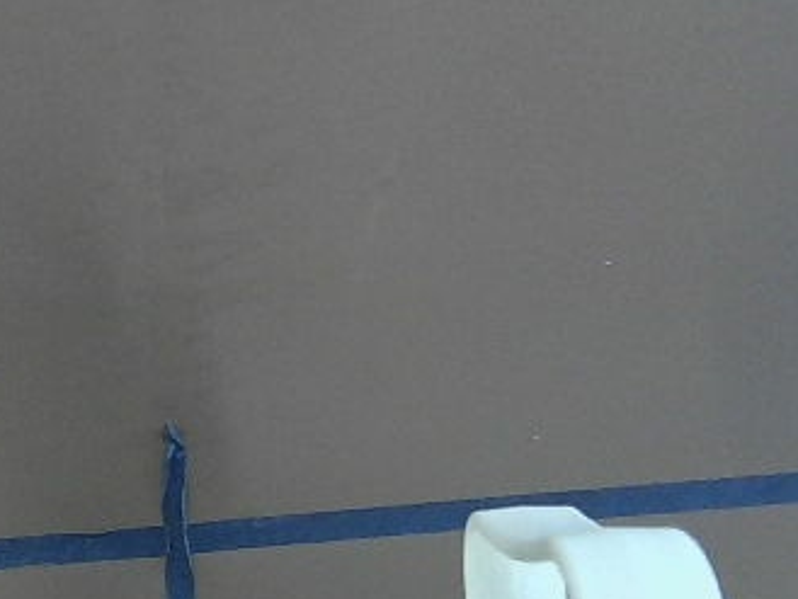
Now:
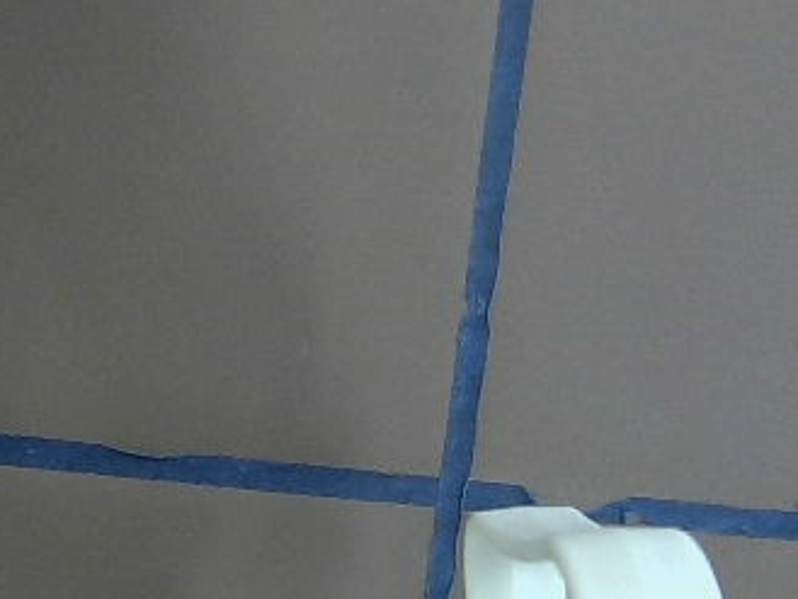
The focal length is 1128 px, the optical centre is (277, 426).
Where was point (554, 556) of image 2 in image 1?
moved
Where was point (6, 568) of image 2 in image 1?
out of view
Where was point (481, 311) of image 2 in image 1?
out of view
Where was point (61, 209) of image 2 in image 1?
out of view
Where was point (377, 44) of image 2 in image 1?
out of view
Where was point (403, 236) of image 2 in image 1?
out of view
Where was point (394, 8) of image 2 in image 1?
out of view
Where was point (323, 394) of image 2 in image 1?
out of view
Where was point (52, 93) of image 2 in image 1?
out of view
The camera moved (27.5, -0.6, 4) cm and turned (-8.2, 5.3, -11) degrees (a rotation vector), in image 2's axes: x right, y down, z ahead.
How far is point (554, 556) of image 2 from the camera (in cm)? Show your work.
Same point in image 1: it moved, so can't triangulate
Estimated depth ≈ 17.7 cm
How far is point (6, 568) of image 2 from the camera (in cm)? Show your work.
Same point in image 1: out of view, so can't triangulate
Estimated depth ≈ 35.7 cm
